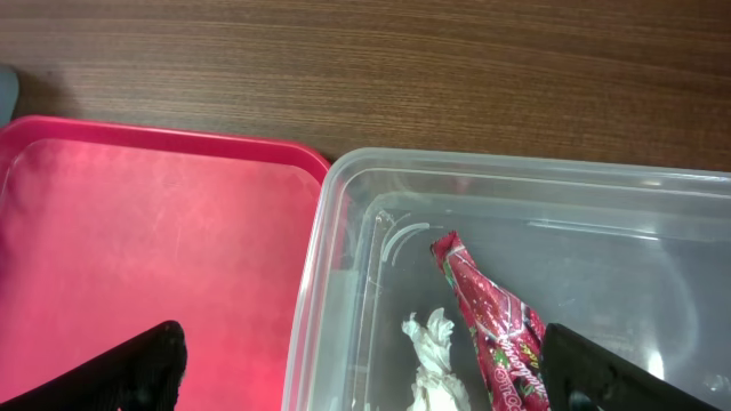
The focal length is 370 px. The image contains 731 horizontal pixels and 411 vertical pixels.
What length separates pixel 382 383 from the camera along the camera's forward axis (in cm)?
23.4

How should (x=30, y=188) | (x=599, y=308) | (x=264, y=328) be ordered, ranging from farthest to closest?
1. (x=30, y=188)
2. (x=264, y=328)
3. (x=599, y=308)

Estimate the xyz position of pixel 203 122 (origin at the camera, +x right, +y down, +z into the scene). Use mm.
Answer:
(-122, -63, 284)

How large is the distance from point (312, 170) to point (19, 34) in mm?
300

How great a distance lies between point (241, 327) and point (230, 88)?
178 millimetres

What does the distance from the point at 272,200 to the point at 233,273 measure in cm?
5.8

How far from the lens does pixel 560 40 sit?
0.26 m

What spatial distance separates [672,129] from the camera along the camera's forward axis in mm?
238

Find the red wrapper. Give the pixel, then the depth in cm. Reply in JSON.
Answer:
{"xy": [491, 332], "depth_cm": 21.2}

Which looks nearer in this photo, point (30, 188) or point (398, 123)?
point (398, 123)

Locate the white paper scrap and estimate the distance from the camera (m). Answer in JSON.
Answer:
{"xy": [434, 354], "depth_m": 0.209}

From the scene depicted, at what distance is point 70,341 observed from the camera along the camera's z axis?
0.27 m

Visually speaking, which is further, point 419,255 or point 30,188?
point 30,188

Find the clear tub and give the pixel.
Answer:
(332, 230)

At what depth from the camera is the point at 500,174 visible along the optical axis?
0.490ft

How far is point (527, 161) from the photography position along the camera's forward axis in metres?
0.15

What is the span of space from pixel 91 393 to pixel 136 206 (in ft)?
0.82

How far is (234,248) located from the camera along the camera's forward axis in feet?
0.86

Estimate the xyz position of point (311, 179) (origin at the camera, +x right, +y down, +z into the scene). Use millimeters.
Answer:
(-36, -17, 261)

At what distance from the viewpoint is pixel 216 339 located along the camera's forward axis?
0.835ft
